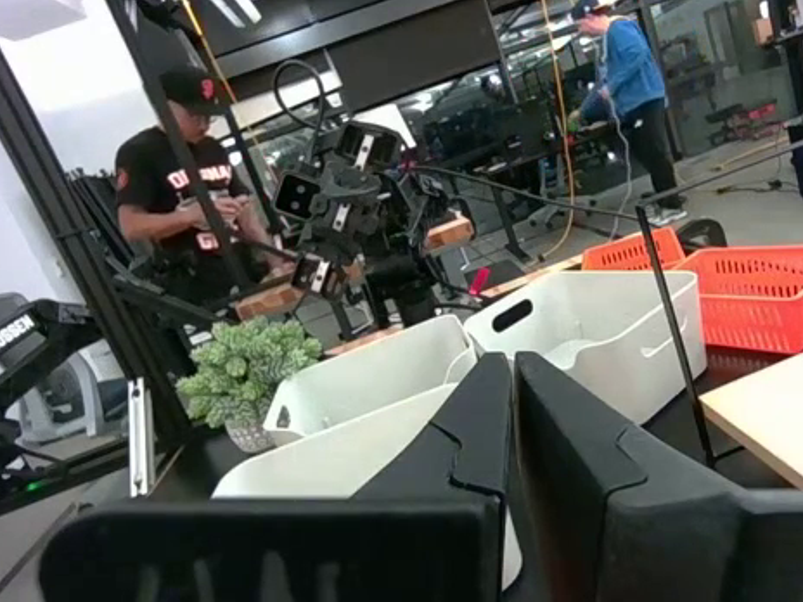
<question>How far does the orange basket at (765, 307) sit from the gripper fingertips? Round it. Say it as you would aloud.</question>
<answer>forty-three centimetres</answer>
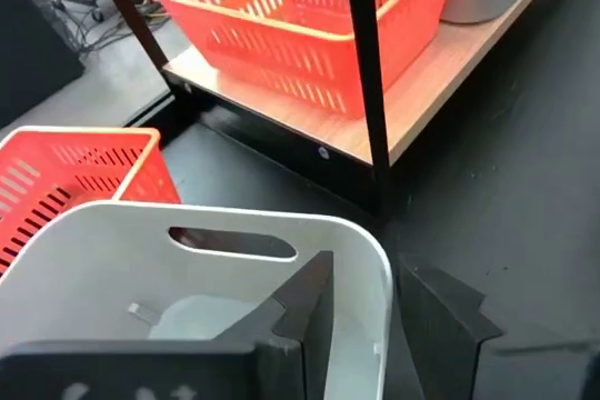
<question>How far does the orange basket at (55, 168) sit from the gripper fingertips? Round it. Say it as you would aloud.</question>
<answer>twenty-four centimetres</answer>
